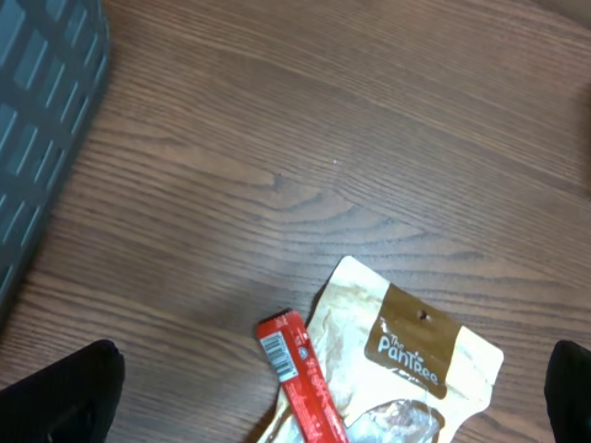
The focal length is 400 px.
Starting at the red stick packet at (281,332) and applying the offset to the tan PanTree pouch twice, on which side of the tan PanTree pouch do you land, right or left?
right
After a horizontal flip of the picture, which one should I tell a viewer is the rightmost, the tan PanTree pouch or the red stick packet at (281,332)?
the red stick packet
